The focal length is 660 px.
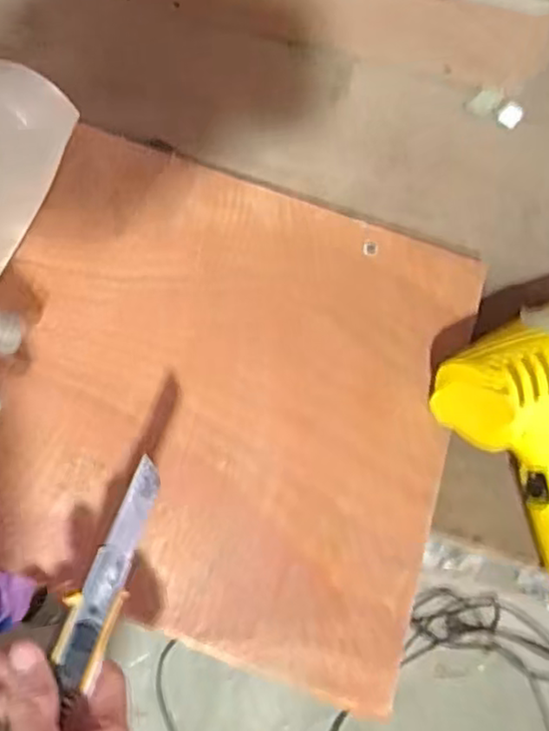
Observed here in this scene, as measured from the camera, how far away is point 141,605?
1.563 feet

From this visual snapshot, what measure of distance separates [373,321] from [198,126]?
0.778 feet

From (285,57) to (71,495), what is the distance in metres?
0.444

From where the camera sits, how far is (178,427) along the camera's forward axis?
50.9 cm

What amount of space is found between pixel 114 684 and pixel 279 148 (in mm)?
448

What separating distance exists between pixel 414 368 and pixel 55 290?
294 mm

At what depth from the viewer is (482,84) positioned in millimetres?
639

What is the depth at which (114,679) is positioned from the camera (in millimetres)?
378

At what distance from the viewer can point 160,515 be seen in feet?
1.620

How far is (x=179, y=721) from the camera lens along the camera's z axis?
3.834 ft

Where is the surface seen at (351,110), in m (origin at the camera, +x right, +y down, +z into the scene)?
(0.062, -0.241, 0.624)

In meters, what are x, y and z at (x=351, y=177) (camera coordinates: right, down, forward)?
(0.059, -0.172, 0.603)

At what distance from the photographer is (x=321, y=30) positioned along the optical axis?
0.609 meters

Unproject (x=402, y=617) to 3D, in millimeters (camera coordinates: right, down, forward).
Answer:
(77, 171, 513)

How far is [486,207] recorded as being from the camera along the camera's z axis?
2.050 feet

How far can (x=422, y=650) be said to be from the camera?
1263mm

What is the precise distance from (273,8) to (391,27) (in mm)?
106

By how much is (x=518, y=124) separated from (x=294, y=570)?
448 millimetres
